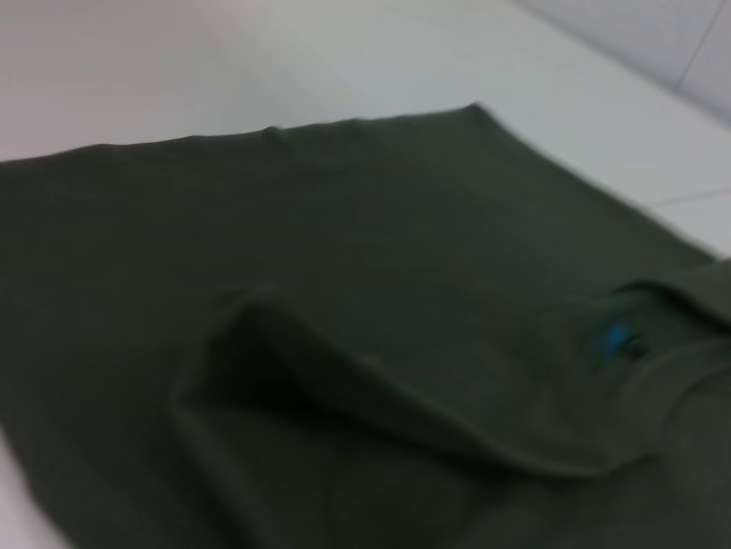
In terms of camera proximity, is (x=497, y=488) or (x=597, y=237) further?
(x=597, y=237)

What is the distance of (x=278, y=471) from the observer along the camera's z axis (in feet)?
0.97

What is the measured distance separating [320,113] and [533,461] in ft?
1.19

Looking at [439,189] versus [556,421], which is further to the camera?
[439,189]

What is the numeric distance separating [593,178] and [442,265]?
0.821 feet

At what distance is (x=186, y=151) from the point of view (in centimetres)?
48.7

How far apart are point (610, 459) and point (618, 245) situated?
230 mm

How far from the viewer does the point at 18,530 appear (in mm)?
253

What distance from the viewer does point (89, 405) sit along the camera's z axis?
29.8 centimetres

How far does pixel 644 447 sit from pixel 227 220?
270mm

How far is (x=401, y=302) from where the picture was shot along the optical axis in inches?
16.17

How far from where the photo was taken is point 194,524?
26.5 cm

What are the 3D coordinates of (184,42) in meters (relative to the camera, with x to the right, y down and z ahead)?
(-0.157, -0.213, 0.633)

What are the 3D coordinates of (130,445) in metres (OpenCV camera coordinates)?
(-0.093, 0.068, 0.286)

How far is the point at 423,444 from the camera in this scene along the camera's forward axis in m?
0.33

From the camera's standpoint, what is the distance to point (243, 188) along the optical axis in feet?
1.53

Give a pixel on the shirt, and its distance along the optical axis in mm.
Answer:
(343, 251), 439 mm

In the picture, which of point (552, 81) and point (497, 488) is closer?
point (497, 488)
